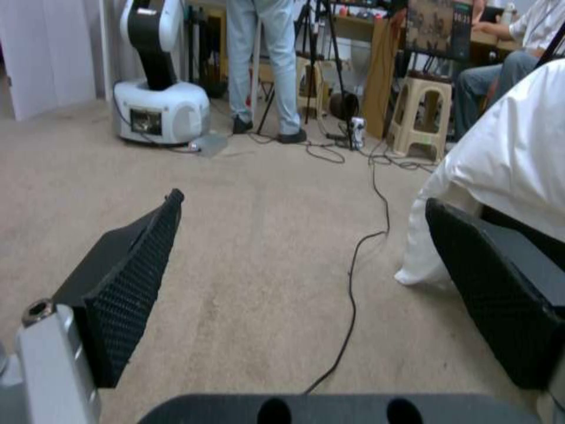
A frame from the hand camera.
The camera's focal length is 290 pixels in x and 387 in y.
- Tell me which of pixel (225, 103) and pixel (56, 22) sits nearer to the lens.
= pixel (56, 22)
- Between pixel (223, 106) and pixel (252, 206), which is at greater depth?
= pixel (223, 106)
- How far is pixel (352, 131) from me, looking through this camera, in meters?
= 2.12
- Of pixel (446, 181) and pixel (112, 73), is the latter farther from the camera?
= yes
